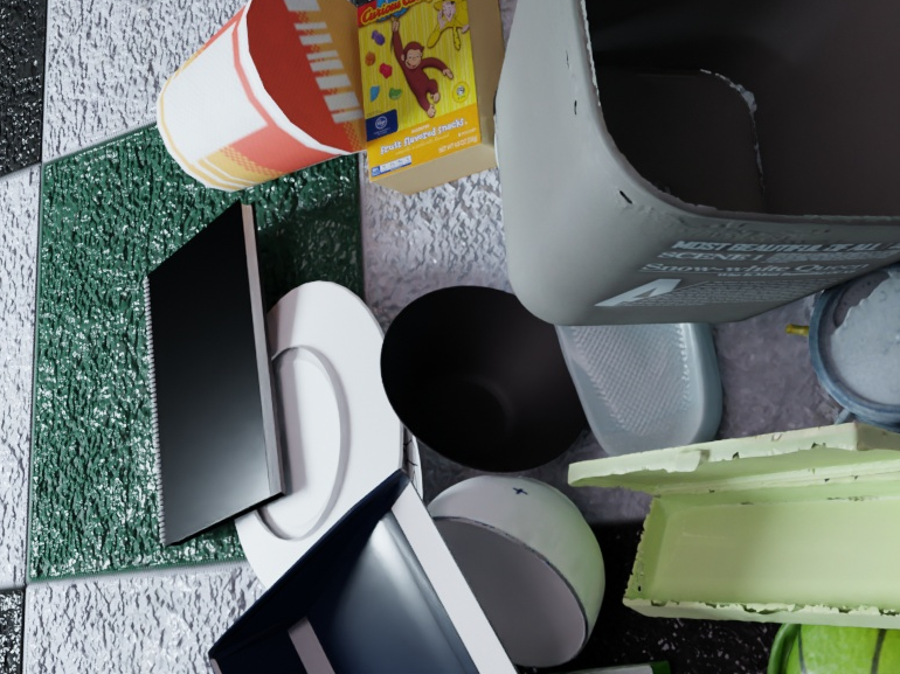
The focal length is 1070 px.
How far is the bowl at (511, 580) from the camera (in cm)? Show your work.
Edge pixels: (473, 476), (575, 658)
Physical size: about 11.5 cm
Size in pixels = sqrt((575 - 473)^2 + (658 - 476)^2) = 209 px
Depth = focal length * physical size / size in pixels = 1070 * 11.5 / 209 = 58.9 cm
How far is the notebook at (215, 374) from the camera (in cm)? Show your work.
Edge pixels: (206, 225), (224, 522)
Physical size: about 20.8 cm
Size in pixels = sqrt((224 - 206)^2 + (522 - 225)^2) = 298 px
Depth = focal length * physical size / size in pixels = 1070 * 20.8 / 298 = 74.7 cm
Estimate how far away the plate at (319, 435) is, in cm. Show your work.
Edge pixels: (313, 281), (265, 588)
Physical size: about 19.9 cm
Size in pixels = sqrt((313 - 265)^2 + (588 - 281)^2) = 311 px
Depth = focal length * physical size / size in pixels = 1070 * 19.9 / 311 = 68.5 cm
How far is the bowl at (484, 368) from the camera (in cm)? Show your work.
Edge pixels: (382, 381), (573, 382)
Physical size: about 11.2 cm
Size in pixels = sqrt((573 - 382)^2 + (382 - 381)^2) = 191 px
Depth = focal length * physical size / size in pixels = 1070 * 11.2 / 191 = 62.7 cm
